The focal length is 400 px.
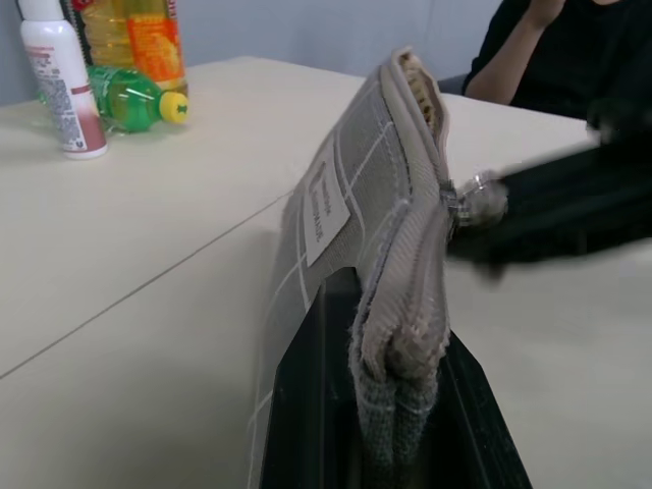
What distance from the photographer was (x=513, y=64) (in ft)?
2.750

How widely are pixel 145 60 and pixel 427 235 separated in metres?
0.463

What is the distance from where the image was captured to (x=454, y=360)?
0.063 metres

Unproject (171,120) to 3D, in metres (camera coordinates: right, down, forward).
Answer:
(-0.153, -0.124, 0.396)

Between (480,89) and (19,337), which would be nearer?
(19,337)

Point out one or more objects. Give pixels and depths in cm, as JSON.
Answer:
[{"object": "grid pouch", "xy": [351, 220], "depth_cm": 11.9}]

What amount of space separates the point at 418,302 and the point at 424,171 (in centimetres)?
4.2

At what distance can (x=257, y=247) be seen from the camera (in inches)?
10.50

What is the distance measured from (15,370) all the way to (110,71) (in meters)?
0.316

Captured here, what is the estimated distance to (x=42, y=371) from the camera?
0.182m

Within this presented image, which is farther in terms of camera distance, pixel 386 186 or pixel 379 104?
pixel 379 104

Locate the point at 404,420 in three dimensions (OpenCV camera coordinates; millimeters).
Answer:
(11, 25, 58)

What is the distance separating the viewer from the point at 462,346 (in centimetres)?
6.8

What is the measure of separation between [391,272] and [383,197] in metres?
0.041

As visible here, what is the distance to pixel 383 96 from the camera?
0.438ft

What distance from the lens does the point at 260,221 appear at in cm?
29.2

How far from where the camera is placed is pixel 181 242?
26.7cm

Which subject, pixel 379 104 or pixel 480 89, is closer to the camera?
pixel 379 104
